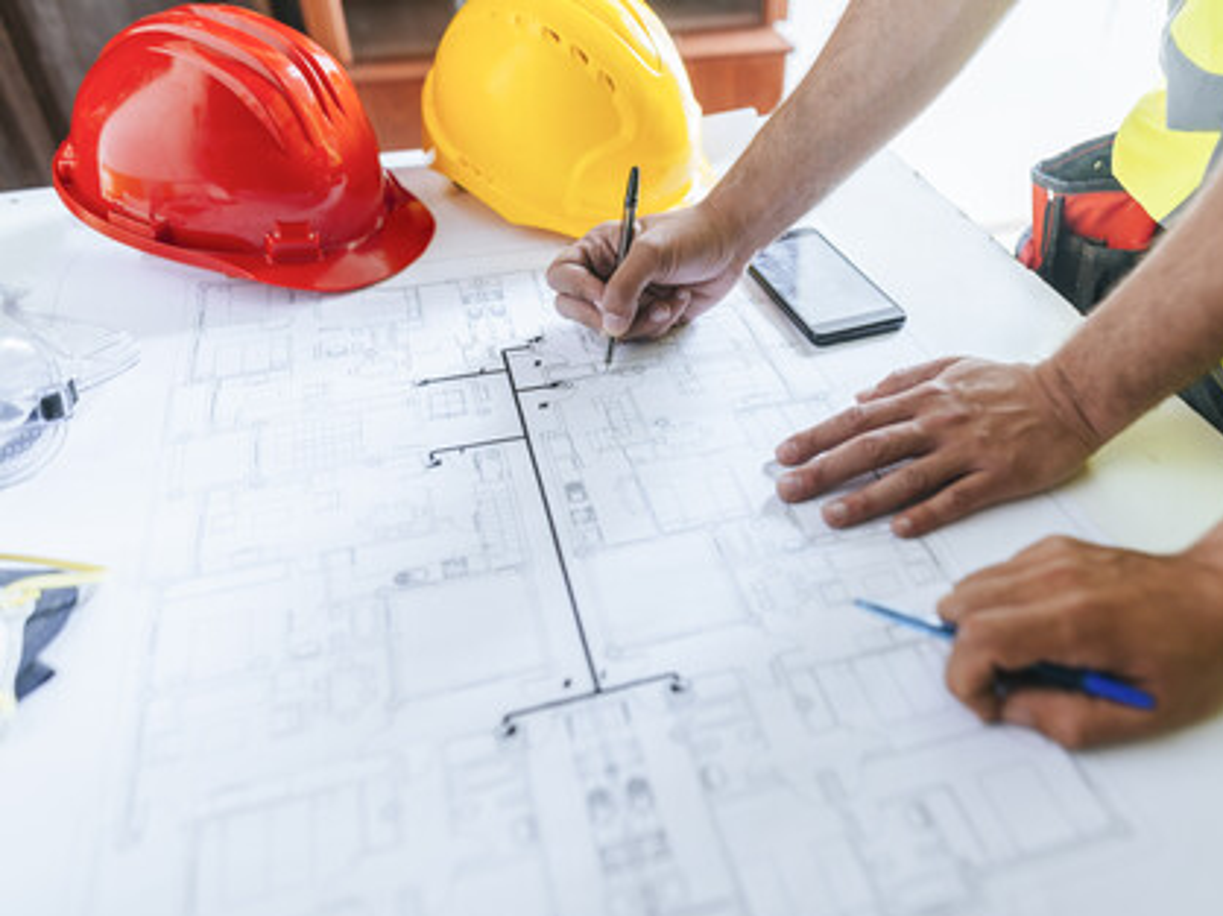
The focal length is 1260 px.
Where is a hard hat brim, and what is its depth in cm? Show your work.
Pixel: (294, 273)
Edge pixels: (68, 209), (422, 253)
Size in the image = sqrt((422 - 68)^2 + (253 - 209)^2) = 357 px
Actual size ≈ 24.4 cm
Depth = focal length * actual size / size in the image = 1260 * 24.4 / 357 = 86.1 cm
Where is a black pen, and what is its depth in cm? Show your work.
Pixel: (624, 238)
Edge pixels: (607, 367), (636, 168)
Size in the image = sqrt((636 - 607)^2 + (367 - 168)^2) = 201 px
Actual size ≈ 12.7 cm
Depth = focal length * actual size / size in the image = 1260 * 12.7 / 201 = 79.6 cm
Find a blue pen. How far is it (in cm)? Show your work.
Pixel: (1034, 671)
Edge pixels: (855, 604), (1154, 706)
Size in the image = sqrt((1154 - 855)^2 + (706 - 604)^2) = 316 px
Actual size ≈ 14.0 cm
Depth = focal length * actual size / size in the image = 1260 * 14.0 / 316 = 55.8 cm
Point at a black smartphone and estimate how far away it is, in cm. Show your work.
Pixel: (823, 291)
Edge pixels: (765, 250), (896, 329)
Size in the image = sqrt((896 - 765)^2 + (329 - 250)^2) = 153 px
Actual size ≈ 10.1 cm
Depth = focal length * actual size / size in the image = 1260 * 10.1 / 153 = 83.2 cm
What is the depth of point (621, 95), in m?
0.837
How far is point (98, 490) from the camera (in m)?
0.679
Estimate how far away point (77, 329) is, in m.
0.788
